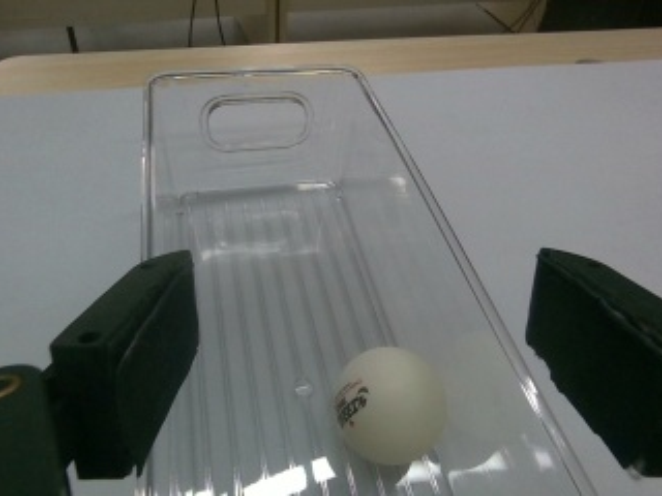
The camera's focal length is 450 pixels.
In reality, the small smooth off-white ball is 38 millimeters wide.
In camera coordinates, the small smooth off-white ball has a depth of 147 millimeters.
